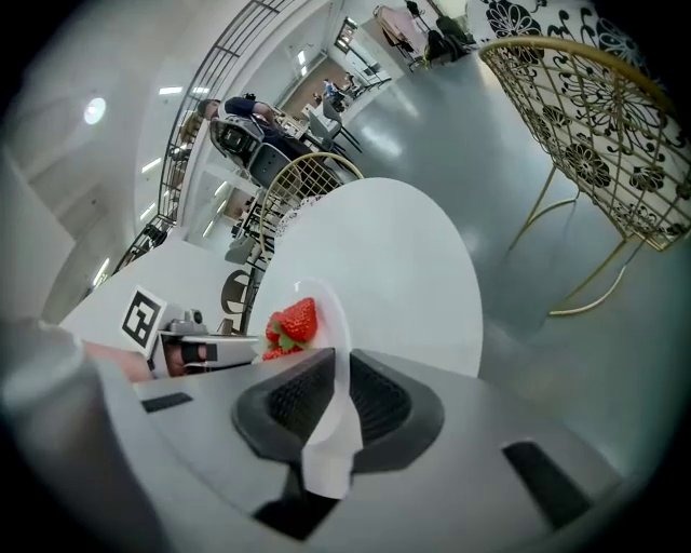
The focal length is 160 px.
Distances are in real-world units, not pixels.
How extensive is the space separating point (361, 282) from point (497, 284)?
71.5 centimetres

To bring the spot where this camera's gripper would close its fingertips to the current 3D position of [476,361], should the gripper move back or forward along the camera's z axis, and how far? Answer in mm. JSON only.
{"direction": "back", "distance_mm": 26}

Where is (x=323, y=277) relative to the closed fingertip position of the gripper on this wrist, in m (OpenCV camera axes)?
(-0.024, -0.048, 0.127)

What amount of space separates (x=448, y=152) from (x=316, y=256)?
4.478 feet

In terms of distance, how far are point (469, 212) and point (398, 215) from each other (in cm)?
85.4

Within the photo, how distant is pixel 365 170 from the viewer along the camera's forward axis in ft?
5.380

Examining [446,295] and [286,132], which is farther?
[286,132]

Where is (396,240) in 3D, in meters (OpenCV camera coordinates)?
(0.052, -0.034, 0.160)

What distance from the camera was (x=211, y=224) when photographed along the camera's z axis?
4.442 metres

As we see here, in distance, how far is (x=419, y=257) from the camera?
13.4cm

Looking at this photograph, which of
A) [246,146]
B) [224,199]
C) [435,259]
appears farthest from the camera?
[224,199]

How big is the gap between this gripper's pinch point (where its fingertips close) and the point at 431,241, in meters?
0.118

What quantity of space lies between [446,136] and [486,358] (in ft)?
5.226

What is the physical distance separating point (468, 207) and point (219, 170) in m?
5.317

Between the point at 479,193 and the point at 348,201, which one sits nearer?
the point at 348,201

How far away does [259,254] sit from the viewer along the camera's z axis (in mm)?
2063

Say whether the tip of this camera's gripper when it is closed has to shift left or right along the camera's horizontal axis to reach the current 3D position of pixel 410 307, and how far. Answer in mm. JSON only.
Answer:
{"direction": "right", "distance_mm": 60}

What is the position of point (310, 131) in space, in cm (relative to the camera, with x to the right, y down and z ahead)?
(-32.9, -136.3, 125.5)

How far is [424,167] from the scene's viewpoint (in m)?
1.048

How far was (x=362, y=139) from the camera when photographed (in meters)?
2.066

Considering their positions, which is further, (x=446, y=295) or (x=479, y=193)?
(x=479, y=193)

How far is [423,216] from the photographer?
0.477ft

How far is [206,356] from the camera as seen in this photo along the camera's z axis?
137 millimetres

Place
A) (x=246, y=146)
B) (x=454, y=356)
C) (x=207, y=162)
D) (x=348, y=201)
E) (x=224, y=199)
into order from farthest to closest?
(x=224, y=199) → (x=207, y=162) → (x=246, y=146) → (x=348, y=201) → (x=454, y=356)

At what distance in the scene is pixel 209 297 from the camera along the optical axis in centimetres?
251.4

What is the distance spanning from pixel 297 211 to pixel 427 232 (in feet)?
2.147

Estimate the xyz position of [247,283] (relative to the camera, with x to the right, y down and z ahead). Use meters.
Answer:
(-1.328, 0.133, 2.047)
